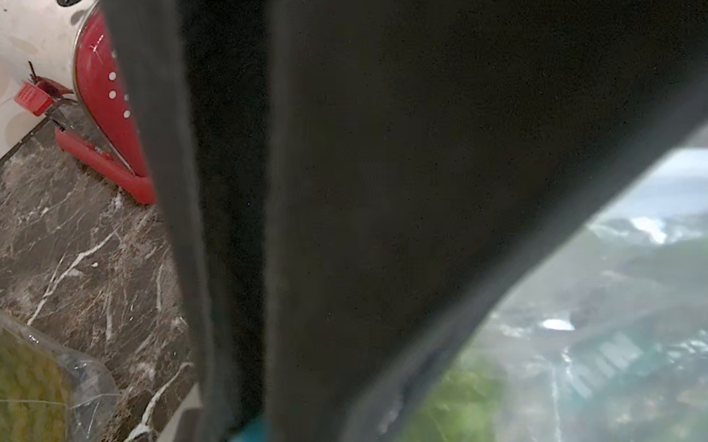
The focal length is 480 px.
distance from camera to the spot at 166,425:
38cm
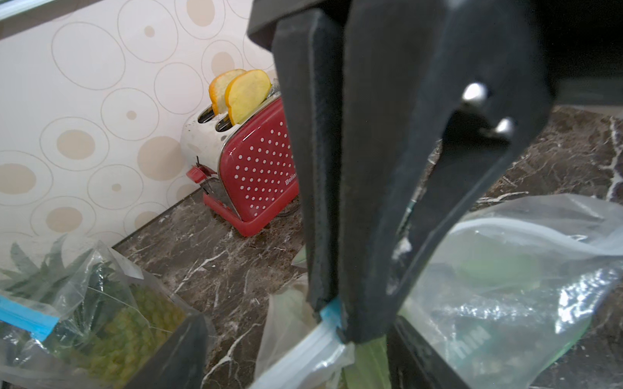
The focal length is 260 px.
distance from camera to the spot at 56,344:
22cm
